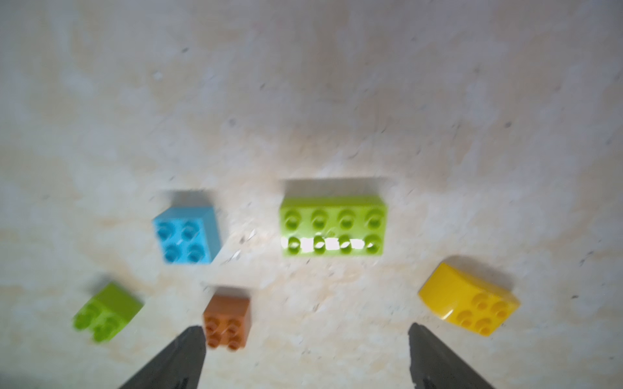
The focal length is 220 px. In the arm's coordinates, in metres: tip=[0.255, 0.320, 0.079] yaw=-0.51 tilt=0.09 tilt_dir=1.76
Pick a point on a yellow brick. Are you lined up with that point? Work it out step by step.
Yellow brick: pixel (468, 301)
Going straight down, the gripper lands at: (313, 258)
Offset right in the image: about 0.106 m
Offset up in the image: about -0.031 m
Image right, in the arm's axes = (cos(yaw), sin(yaw)) = (cos(-0.51), sin(-0.51)) = (0.873, -0.488)
Image up, in the arm's axes = (-sin(yaw), cos(yaw)) = (0.488, 0.873)
Move = offset right * image right + offset up * image up = 0.106 * (0.873, -0.488) + (-0.031) * (0.488, 0.873) = (0.077, -0.079) m
Target = tip + move = (0.255, 0.320) + (0.077, -0.079) = (0.332, 0.241) m
Length of the move = sqrt(0.077^2 + (-0.079)^2) = 0.110 m
Lined up (within 0.02 m)? 0.110 >= 0.02, so no
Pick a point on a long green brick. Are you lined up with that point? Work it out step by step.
Long green brick: pixel (327, 226)
Going straight down, the gripper lands at: (313, 258)
Offset right in the image: about 0.008 m
Offset up in the image: about 0.021 m
Image right, in the arm's axes = (cos(yaw), sin(yaw)) = (cos(-0.51), sin(-0.51)) = (0.873, -0.488)
Image up, in the arm's axes = (-sin(yaw), cos(yaw)) = (0.488, 0.873)
Move = offset right * image right + offset up * image up = 0.008 * (0.873, -0.488) + 0.021 * (0.488, 0.873) = (0.017, 0.014) m
Target = tip + move = (0.255, 0.320) + (0.017, 0.014) = (0.272, 0.334) m
Length of the move = sqrt(0.017^2 + 0.014^2) = 0.022 m
Lined up (within 0.02 m)? 0.022 >= 0.02, so no
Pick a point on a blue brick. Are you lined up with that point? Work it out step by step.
Blue brick: pixel (187, 230)
Going straight down, the gripper lands at: (313, 258)
Offset right in the image: about -0.081 m
Offset up in the image: about 0.016 m
Image right, in the arm's axes = (cos(yaw), sin(yaw)) = (cos(-0.51), sin(-0.51)) = (0.873, -0.488)
Image up, in the arm's axes = (-sin(yaw), cos(yaw)) = (0.488, 0.873)
Move = offset right * image right + offset up * image up = -0.081 * (0.873, -0.488) + 0.016 * (0.488, 0.873) = (-0.063, 0.053) m
Target = tip + move = (0.255, 0.320) + (-0.063, 0.053) = (0.192, 0.373) m
Length of the move = sqrt((-0.063)^2 + 0.053^2) = 0.082 m
Lined up (within 0.02 m)? 0.082 >= 0.02, so no
